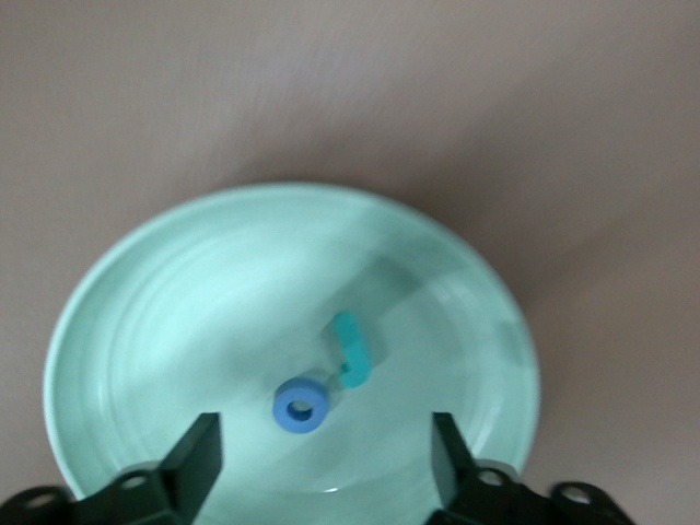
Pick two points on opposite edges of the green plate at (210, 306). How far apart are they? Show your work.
Physical span ≈ 18.5 cm
Edge pixels: (49, 354), (534, 354)
Apparent span = 534 - 49 = 485 px
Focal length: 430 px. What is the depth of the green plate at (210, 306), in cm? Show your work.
Distance from the camera = focal length * physical span / apparent span = 430 * 18.5 / 485 = 16.4 cm
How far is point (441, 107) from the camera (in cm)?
16.7
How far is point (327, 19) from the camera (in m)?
0.156
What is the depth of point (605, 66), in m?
0.167
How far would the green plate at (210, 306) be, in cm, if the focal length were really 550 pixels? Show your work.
Distance from the camera = focal length * physical span / apparent span = 550 * 18.5 / 485 = 21.0 cm
